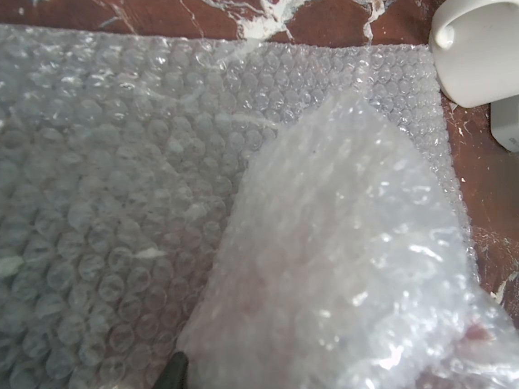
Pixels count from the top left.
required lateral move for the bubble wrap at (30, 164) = Left.
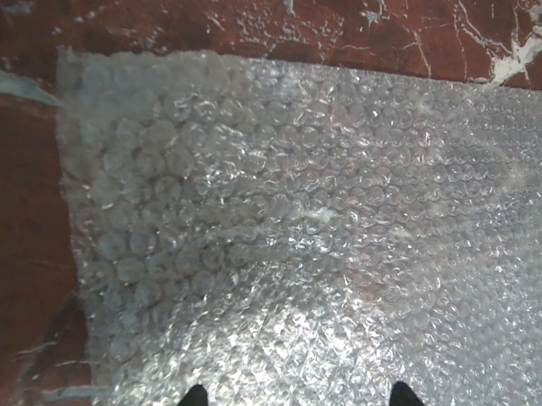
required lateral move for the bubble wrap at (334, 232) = Right.
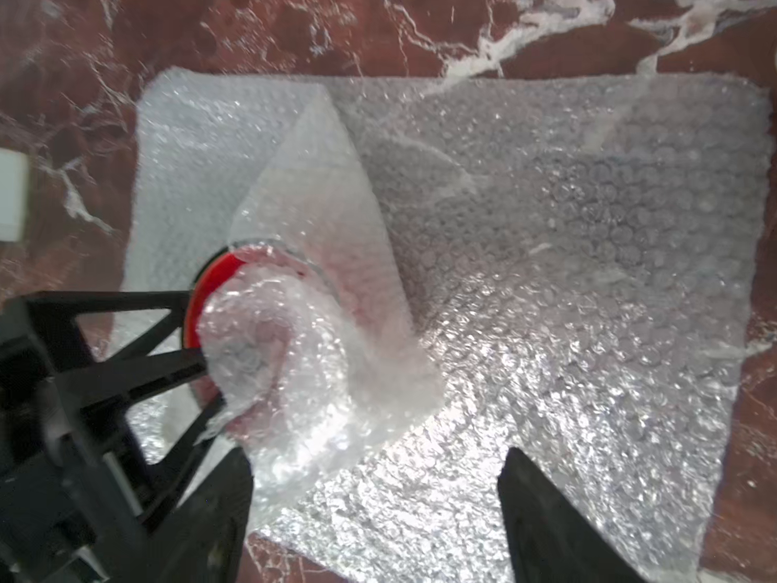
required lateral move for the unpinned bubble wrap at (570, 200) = Right.
